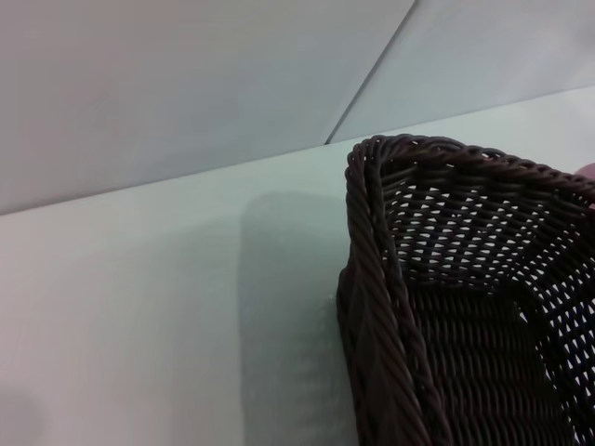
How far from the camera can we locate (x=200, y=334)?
286 mm

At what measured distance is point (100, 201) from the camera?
311 mm

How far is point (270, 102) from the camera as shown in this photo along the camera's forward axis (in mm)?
336

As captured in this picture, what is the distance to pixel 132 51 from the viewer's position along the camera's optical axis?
0.247 metres

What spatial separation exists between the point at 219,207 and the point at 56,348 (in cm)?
12.6

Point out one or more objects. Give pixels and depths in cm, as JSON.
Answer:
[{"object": "basket", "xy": [447, 306], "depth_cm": 36.9}, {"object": "table", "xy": [139, 306], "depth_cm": 28.2}]

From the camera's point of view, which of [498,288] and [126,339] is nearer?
[126,339]

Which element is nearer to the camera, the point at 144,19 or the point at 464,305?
the point at 144,19

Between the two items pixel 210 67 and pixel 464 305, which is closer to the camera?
pixel 210 67

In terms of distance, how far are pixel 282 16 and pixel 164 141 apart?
0.297 ft

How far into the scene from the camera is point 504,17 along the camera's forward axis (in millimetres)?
421

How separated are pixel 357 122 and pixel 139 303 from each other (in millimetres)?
219

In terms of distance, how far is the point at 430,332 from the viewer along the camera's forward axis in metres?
0.348

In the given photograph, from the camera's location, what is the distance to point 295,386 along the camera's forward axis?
0.955ft

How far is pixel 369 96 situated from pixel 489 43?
119 mm

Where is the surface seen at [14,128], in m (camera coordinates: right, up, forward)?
(-0.118, 0.041, 0.244)

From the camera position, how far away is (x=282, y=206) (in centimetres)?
36.4

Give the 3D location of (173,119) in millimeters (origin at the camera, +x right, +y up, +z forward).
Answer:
(-62, 56, 298)
